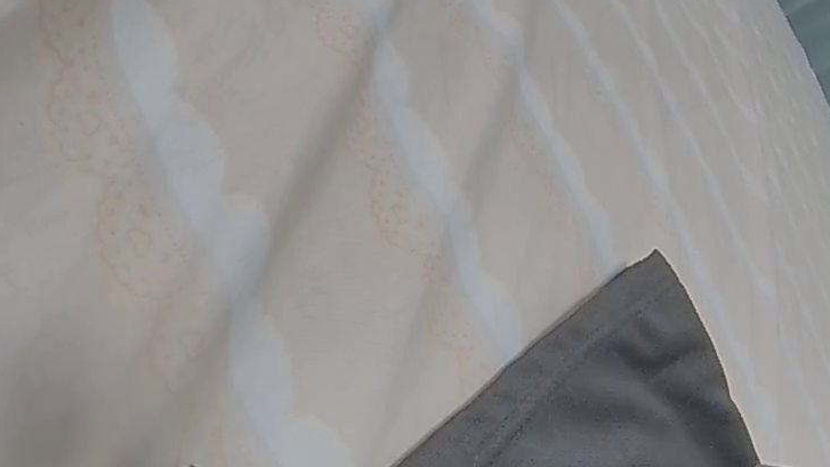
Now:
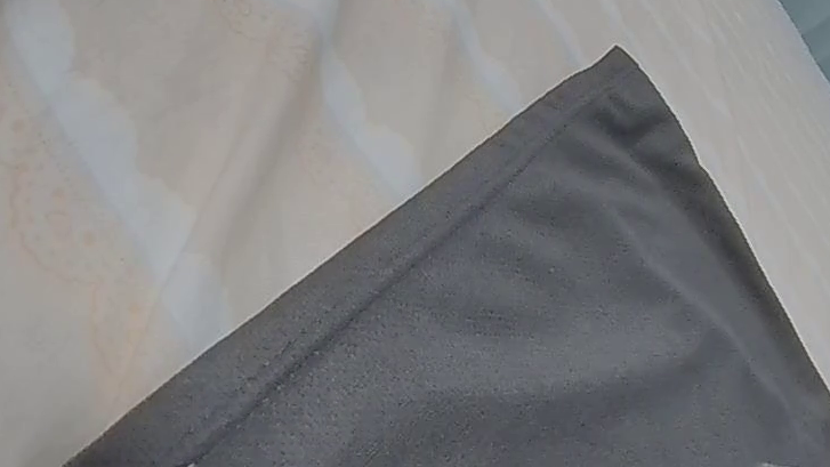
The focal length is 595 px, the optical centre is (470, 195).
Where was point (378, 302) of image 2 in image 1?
out of view
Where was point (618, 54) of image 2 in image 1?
[655, 261]
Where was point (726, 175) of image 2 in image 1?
[760, 377]
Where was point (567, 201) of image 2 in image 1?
out of view
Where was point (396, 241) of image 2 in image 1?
out of view
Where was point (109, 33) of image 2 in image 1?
out of view
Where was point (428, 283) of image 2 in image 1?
out of view
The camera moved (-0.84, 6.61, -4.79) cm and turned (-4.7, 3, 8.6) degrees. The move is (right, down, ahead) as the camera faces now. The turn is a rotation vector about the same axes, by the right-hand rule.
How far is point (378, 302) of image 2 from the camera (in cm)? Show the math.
Same point in image 1: out of view, so can't triangulate
Depth by eye ~ 14.8 cm
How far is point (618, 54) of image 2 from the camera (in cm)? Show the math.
Same point in image 1: (655, 261)
Lens distortion: small
With the camera's turn undone = (655, 261) rotated by (4.7, -3, -8.6) degrees = (625, 186)
Parallax in y = 186 - 54 = 132 px
Pixels from centre = 186 - 195 = -9 px
Depth = (focal length * move down - pixels from centre * move ahead) / parallax = (595 * 6.61 - (-9) * (-4.79)) / 132 = (3932.95 - 43.11) / 132 = 3889.84 / 132 = 29.5 cm
